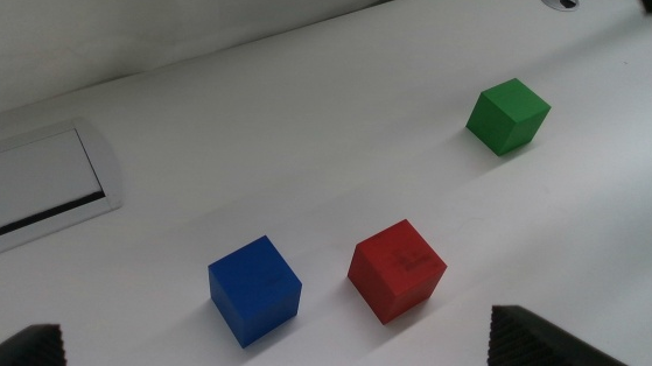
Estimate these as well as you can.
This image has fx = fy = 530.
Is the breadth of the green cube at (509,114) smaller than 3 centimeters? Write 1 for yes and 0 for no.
0

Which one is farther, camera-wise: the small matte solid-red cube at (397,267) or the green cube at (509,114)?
green cube

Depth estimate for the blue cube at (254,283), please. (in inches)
14.3

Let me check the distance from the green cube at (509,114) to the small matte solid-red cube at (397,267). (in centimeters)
20.3

